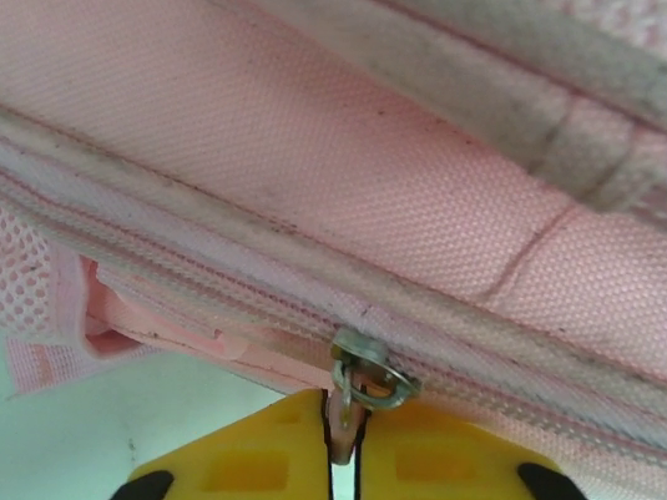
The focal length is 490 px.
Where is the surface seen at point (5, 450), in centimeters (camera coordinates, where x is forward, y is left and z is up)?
(16.9, 11.2, -6.9)

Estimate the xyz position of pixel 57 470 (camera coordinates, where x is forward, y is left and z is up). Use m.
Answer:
(0.168, 0.093, -0.075)

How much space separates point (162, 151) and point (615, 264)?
6.8cm

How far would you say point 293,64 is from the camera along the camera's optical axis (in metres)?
0.07

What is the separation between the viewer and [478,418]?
3.14 inches

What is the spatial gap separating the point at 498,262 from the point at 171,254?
0.05m

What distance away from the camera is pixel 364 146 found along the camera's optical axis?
0.228 feet

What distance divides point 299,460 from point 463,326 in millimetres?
29

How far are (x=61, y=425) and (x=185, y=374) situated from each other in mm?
47

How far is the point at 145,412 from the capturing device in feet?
0.55

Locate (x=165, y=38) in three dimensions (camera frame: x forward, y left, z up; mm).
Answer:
(72, 25, 32)

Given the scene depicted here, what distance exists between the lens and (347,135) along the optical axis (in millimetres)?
70

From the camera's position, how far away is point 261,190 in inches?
2.91

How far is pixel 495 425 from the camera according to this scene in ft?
0.26

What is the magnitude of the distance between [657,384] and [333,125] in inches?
2.25

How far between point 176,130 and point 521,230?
53 mm

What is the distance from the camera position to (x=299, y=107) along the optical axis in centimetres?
7.0

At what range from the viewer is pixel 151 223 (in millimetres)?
81

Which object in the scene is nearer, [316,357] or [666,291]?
[666,291]
